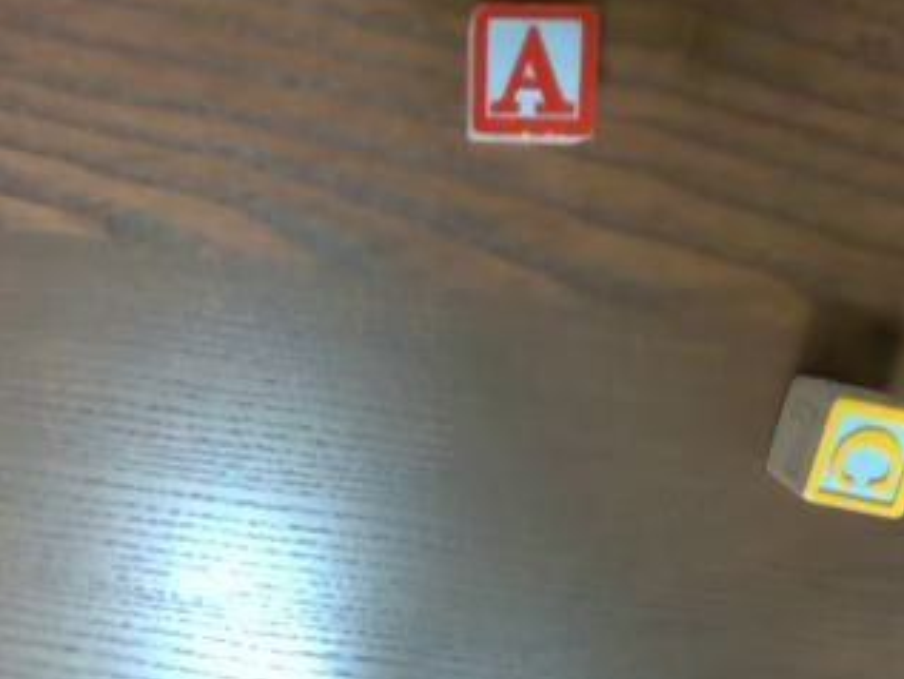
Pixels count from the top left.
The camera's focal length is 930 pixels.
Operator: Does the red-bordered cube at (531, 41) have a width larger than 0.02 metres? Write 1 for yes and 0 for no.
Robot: 1
